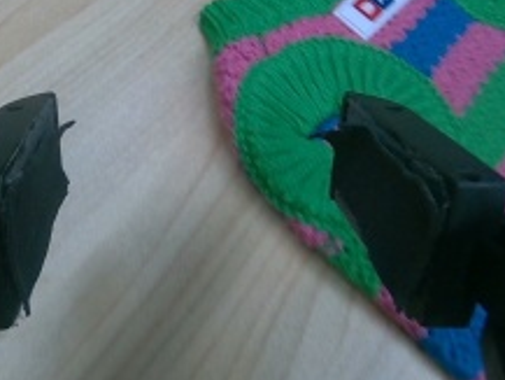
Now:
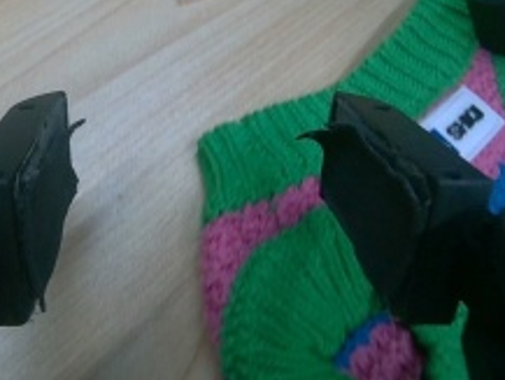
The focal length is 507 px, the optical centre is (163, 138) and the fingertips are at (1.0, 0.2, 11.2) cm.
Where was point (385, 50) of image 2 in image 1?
out of view
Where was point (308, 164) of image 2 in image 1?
[283, 17]
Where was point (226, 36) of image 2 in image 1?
out of view
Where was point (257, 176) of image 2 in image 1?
[248, 23]
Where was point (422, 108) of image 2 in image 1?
out of view
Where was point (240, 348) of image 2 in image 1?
[249, 127]
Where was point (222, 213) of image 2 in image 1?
[226, 45]
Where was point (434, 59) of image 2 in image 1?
out of view
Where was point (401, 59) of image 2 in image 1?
out of view
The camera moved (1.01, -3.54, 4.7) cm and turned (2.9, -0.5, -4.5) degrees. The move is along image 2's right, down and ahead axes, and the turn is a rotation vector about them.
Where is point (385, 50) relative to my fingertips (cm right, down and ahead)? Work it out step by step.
Match in image 1: out of view, so can't triangulate
Estimated depth: about 14.2 cm
Right of the camera = (x - centre x) * depth / focal length = (385 - 163) * 14.2 / 507 = 6.2 cm
Down from the camera = (y - centre y) * depth / focal length = (50 - 138) * 14.2 / 507 = -2.5 cm
From the fingertips = (right, down, depth) - fingertips = (6.2, -2.5, 14.2) - (1.0, 0.2, 11.2) = (5.2, -2.7, 3.0) cm
Between the fingers? no
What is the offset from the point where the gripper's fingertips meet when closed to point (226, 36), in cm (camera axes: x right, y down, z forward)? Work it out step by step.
Match in image 1: out of view, so can't triangulate
Estimated depth: about 14.7 cm
Right of the camera = (x - centre x) * depth / focal length = (226 - 163) * 14.7 / 507 = 1.8 cm
Down from the camera = (y - centre y) * depth / focal length = (36 - 138) * 14.7 / 507 = -3.0 cm
From the fingertips = (right, down, depth) - fingertips = (1.8, -3.0, 14.7) - (1.0, 0.2, 11.2) = (0.8, -3.2, 3.5) cm
Between the fingers? no
